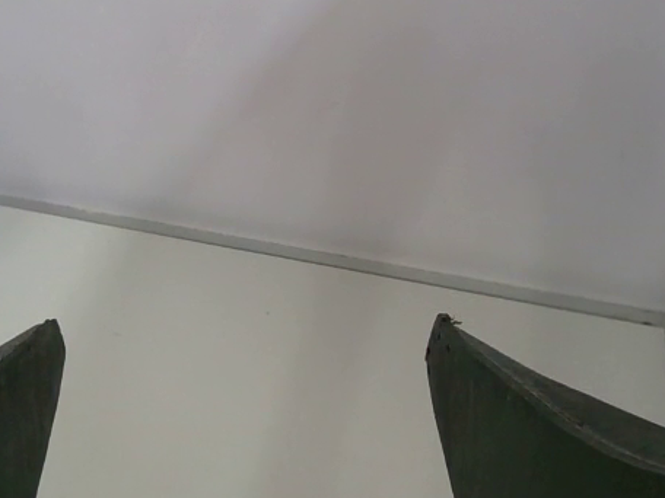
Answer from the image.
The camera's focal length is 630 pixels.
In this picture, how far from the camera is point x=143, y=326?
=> The depth is 0.805 m.
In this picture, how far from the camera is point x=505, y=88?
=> The depth is 0.647 m.
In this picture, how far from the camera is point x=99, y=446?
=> The depth is 0.695 m.
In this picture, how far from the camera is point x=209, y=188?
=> The depth is 0.853 m.
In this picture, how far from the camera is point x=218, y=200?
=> The depth is 0.865 m.
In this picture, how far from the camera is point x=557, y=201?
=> The depth is 0.734 m.
